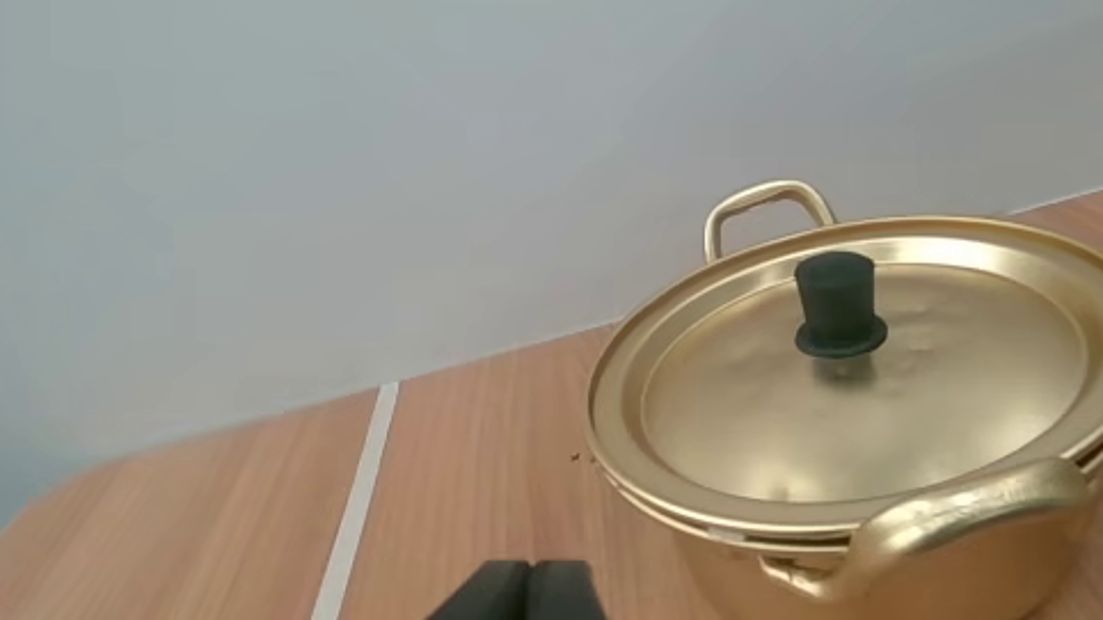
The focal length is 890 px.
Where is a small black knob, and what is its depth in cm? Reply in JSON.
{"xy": [834, 280], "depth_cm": 25.8}
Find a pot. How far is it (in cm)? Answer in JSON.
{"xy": [870, 417], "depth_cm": 23.9}
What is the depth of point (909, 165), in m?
0.46
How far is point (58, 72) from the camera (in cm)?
40.2
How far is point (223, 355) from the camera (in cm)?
48.8
